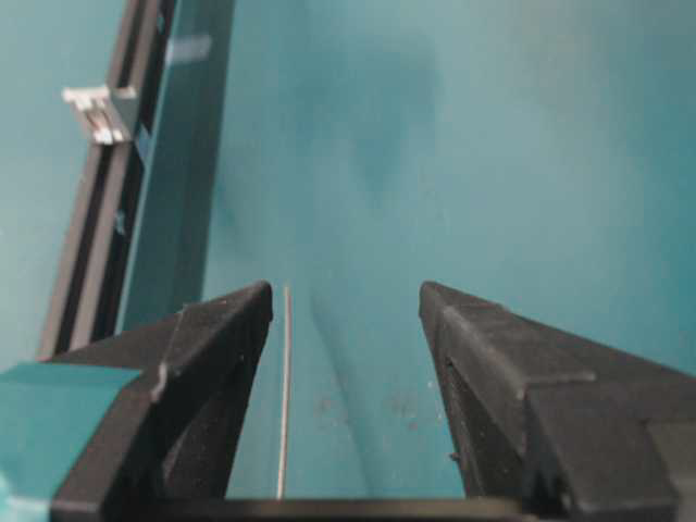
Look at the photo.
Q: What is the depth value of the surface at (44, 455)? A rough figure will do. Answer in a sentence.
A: The surface at (44, 455) sits 0.07m from the camera.
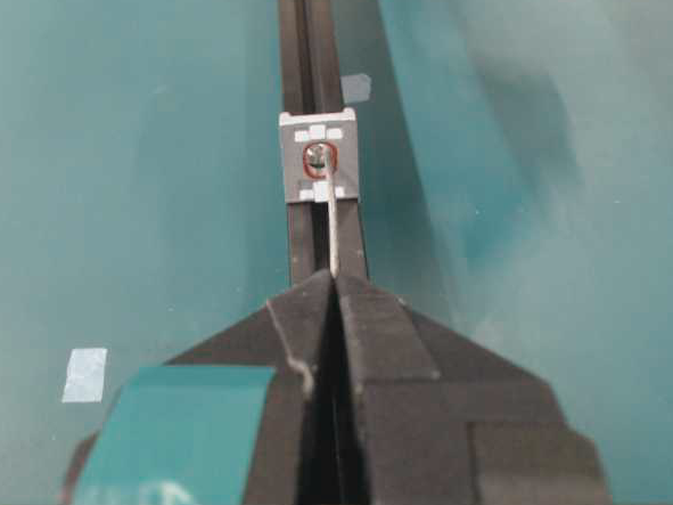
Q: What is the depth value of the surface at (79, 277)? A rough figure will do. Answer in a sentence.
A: The surface at (79, 277) sits 0.23m from the camera.
